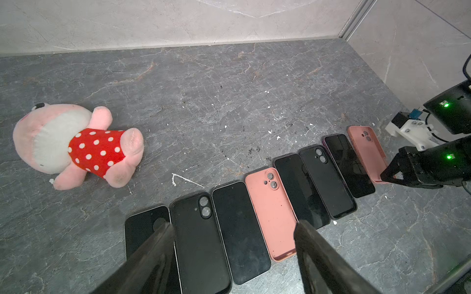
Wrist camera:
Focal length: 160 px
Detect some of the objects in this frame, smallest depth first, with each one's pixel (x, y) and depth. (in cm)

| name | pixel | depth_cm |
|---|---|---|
| pink plush toy | [71, 141] | 26.1 |
| black smartphone | [202, 263] | 26.7 |
| black smartphone | [139, 227] | 27.4 |
| black smartphone | [248, 257] | 28.1 |
| pink phone case | [277, 219] | 31.7 |
| black smartphone | [307, 204] | 33.8 |
| black smartphone | [337, 200] | 35.4 |
| black smartphone | [356, 178] | 38.7 |

